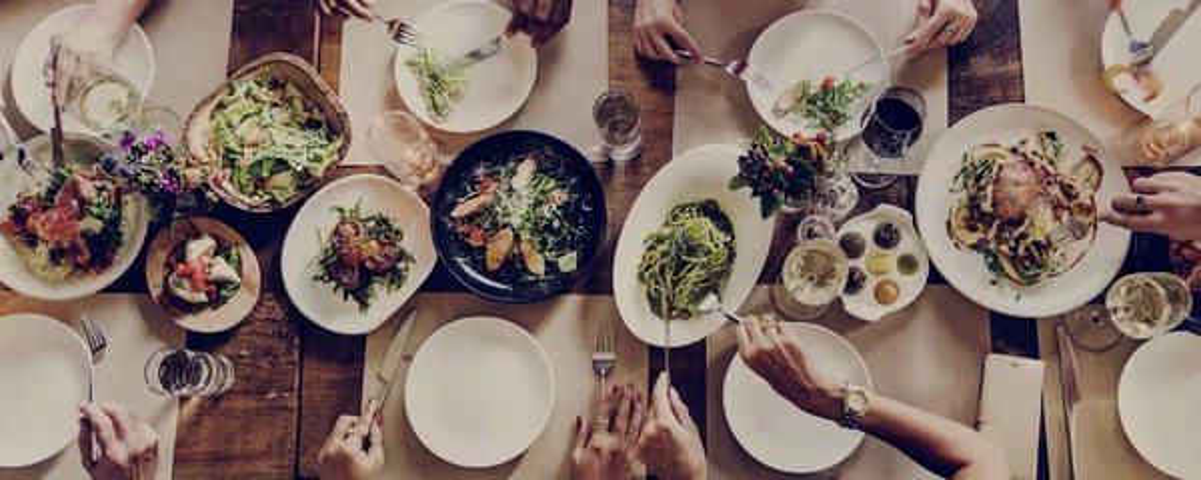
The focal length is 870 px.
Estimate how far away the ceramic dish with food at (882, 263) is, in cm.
210.5
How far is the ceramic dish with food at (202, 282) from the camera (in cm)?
212.5
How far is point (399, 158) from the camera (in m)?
2.139
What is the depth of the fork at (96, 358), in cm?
210.2
